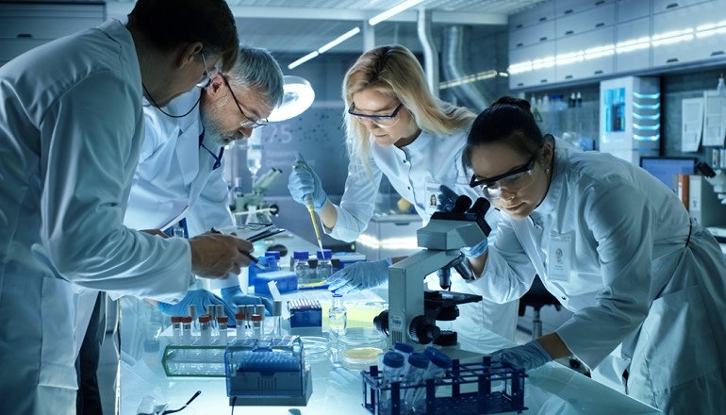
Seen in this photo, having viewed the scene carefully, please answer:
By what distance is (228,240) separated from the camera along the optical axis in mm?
1518

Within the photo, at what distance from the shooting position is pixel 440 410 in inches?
50.3

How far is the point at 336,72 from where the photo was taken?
721 cm

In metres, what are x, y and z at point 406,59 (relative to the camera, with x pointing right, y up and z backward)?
(0.17, 0.56, -2.54)

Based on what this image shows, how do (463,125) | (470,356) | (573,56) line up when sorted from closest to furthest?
(470,356)
(463,125)
(573,56)

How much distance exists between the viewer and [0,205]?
1312 millimetres

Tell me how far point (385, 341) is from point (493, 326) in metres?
0.98

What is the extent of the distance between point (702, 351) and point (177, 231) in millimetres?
1984

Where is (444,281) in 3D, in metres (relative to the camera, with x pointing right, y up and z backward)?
(0.21, -0.19, -1.76)

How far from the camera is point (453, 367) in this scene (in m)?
1.32

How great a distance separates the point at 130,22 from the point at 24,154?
0.38m

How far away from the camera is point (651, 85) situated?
509 centimetres

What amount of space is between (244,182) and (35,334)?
5.66 meters

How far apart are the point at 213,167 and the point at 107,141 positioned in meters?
1.34

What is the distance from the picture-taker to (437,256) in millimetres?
1583

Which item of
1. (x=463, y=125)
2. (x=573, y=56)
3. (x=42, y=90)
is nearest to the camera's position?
(x=42, y=90)

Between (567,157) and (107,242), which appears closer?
(107,242)

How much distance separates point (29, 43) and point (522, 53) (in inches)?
174

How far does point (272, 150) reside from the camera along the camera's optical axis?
23.6 ft

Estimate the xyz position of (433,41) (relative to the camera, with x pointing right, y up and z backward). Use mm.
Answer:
(690, 1636, -6566)

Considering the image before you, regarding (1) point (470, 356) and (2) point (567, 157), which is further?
(2) point (567, 157)

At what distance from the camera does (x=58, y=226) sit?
1.23 meters

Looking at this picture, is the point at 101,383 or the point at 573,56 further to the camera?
the point at 573,56
